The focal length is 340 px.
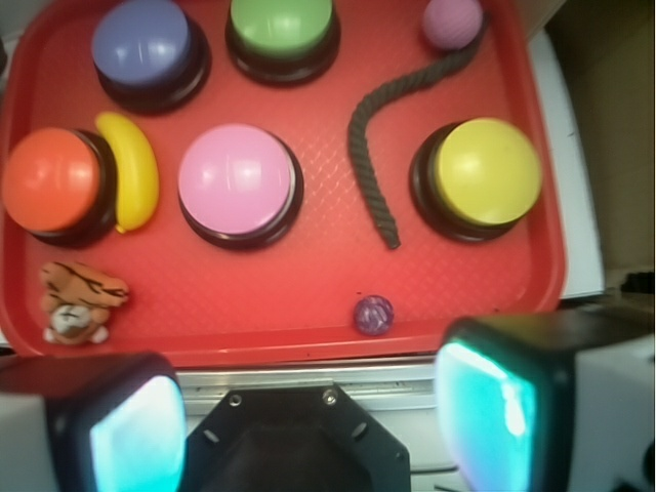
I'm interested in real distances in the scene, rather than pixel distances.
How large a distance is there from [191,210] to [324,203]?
9.3 cm

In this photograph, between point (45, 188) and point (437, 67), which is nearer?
point (45, 188)

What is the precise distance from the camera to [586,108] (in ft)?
0.829

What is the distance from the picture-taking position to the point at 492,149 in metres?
0.217

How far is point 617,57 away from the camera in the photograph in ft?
0.720

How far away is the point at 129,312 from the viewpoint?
0.779 ft

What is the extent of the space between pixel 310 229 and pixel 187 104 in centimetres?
13.4

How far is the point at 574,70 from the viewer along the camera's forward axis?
0.258 meters

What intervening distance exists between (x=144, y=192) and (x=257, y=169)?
0.084 meters

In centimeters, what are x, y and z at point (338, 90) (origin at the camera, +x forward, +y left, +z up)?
(25.5, -2.1, 12.2)

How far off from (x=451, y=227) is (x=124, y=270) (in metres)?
0.234

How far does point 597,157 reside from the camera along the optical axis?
249 mm

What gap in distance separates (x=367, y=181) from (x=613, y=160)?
0.192 metres

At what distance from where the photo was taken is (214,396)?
22.9 cm

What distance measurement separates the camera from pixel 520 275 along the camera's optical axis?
0.243 meters

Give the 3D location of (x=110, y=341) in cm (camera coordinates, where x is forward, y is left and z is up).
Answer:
(23.6, 14.5, -6.5)

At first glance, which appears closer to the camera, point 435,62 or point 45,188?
point 45,188

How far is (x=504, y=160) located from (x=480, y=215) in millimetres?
41

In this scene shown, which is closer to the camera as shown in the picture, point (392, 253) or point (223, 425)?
point (223, 425)

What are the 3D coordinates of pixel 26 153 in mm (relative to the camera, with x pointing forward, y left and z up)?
(213, 194, 66)

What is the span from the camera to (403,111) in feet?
0.832
